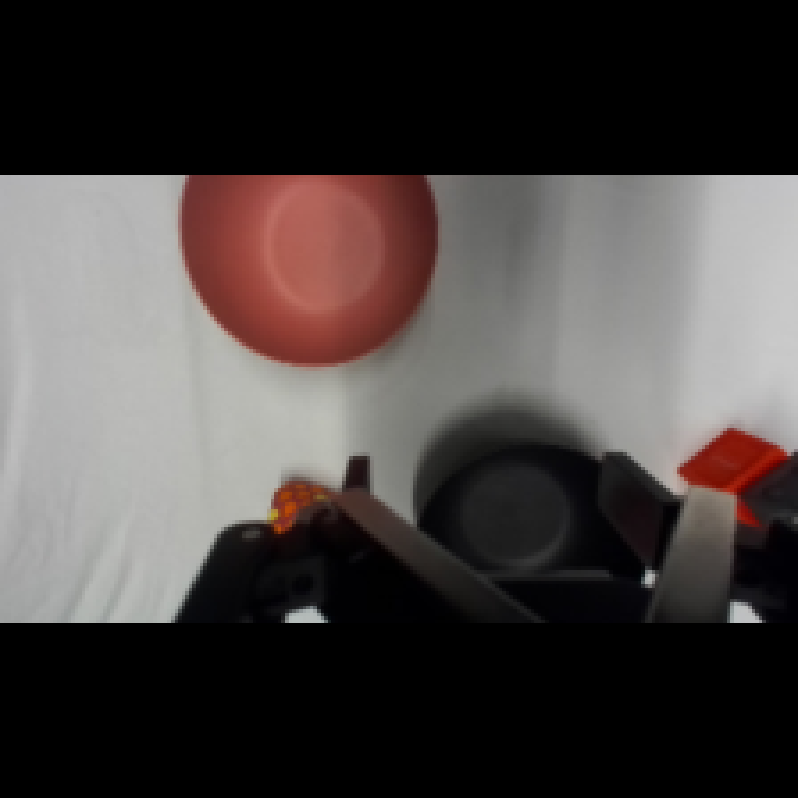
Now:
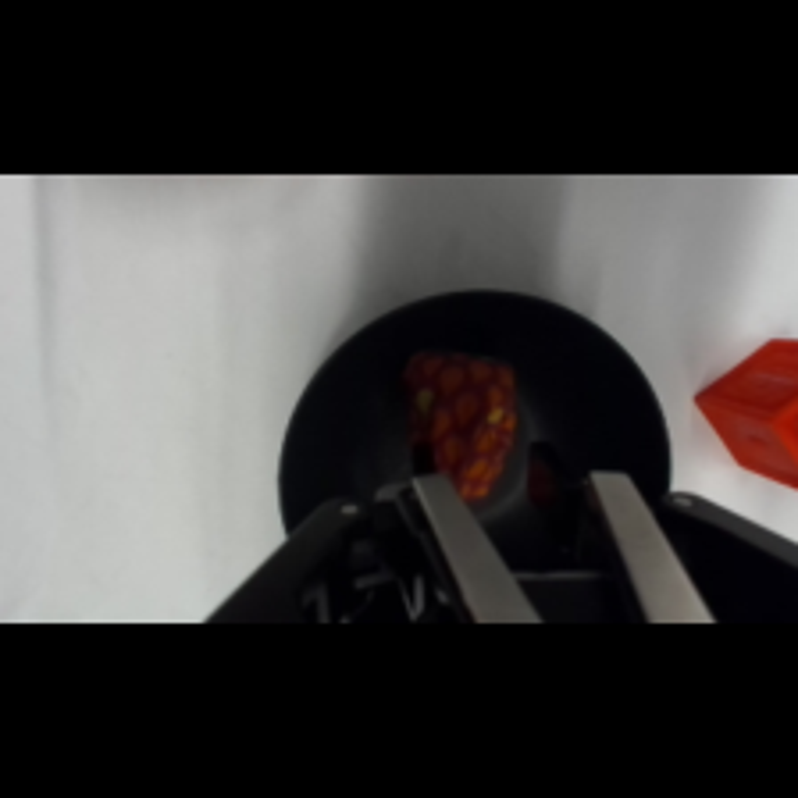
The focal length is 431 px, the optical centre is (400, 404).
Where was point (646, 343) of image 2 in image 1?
[634, 436]
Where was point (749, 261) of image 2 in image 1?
[702, 378]
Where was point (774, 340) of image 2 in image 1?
[730, 428]
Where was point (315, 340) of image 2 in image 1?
[416, 453]
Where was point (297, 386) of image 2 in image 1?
[406, 481]
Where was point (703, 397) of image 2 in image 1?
[685, 468]
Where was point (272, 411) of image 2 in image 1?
[392, 497]
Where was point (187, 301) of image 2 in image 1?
[338, 437]
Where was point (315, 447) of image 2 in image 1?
[426, 525]
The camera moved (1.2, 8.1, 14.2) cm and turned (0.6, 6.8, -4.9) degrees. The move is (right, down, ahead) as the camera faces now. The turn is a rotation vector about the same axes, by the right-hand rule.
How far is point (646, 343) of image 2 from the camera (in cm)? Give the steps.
In image 1: (634, 436)
Lens distortion: small
Without the rotation = (634, 436) rotated by (-0.6, -6.8, 4.9) degrees = (568, 455)
Parallax in y = 455 - 343 = 112 px
Pixels from centre = 455 - 404 = 51 px
Depth = (focal length * move down - pixels from centre * move ahead) / parallax = (431 * 8.1 - 51 * 14.2) / 112 = (3491.1 - 724.2) / 112 = 2766.9 / 112 = 24.7 cm
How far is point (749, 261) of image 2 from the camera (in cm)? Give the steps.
In image 1: (702, 378)
Lens distortion: small
Without the rotation = (702, 378) rotated by (-0.6, -6.8, 4.9) degrees = (632, 406)
Parallax in y = 406 - 261 = 145 px
Pixels from centre = 406 - 404 = 2 px
Depth = (focal length * move down - pixels from centre * move ahead) / parallax = (431 * 8.1 - 2 * 14.2) / 145 = (3491.1 - 28.4) / 145 = 3462.7 / 145 = 23.9 cm
